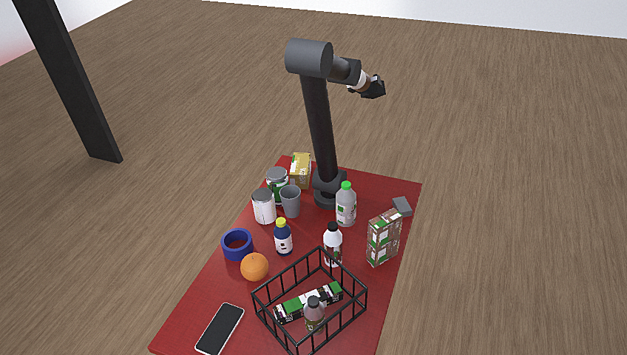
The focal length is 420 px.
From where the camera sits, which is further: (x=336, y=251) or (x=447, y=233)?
(x=447, y=233)

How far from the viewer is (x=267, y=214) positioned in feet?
4.532

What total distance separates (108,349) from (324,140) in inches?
65.37

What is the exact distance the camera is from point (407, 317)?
214.0 centimetres

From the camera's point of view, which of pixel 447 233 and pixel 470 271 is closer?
pixel 470 271

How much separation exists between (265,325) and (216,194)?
188.7 centimetres

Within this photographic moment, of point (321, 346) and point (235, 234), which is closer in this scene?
point (321, 346)

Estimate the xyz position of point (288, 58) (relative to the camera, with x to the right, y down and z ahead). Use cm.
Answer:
(-6.0, -28.9, 101.4)

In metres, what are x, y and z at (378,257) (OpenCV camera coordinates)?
(0.194, 0.235, 1.240)

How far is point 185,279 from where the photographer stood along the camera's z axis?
237.6 cm

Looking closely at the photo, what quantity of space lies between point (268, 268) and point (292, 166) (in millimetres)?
433

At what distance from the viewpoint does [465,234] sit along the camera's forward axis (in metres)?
2.536

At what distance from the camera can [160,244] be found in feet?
8.480

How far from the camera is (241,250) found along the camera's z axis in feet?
4.193

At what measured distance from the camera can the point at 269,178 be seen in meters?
1.398

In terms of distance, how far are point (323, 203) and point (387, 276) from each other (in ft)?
1.110

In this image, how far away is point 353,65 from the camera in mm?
1349
